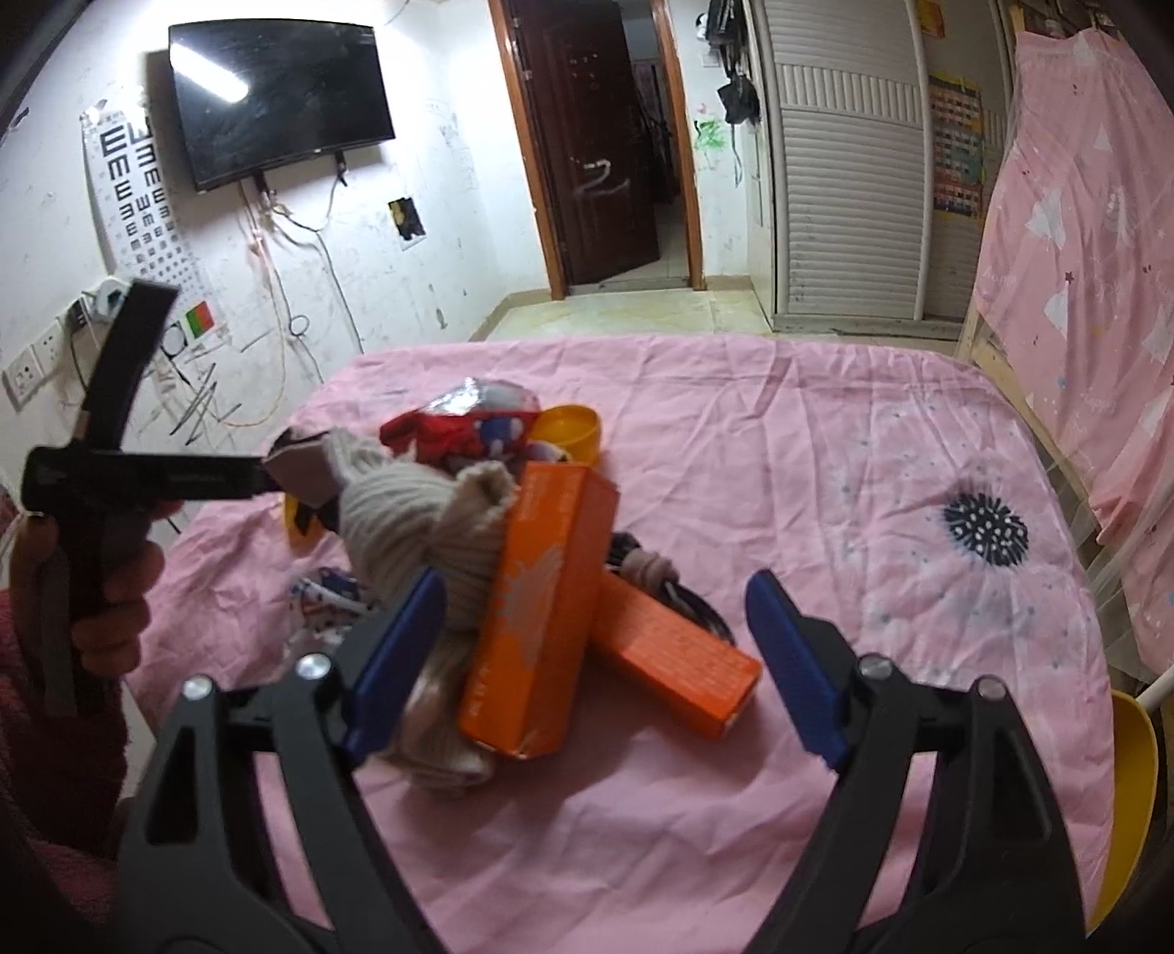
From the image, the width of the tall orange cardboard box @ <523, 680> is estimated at 0.031 m.
